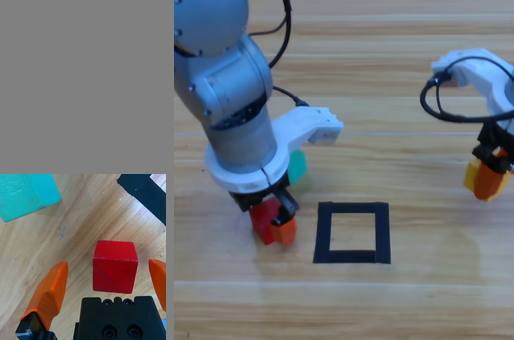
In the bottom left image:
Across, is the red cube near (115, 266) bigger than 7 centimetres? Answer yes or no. no
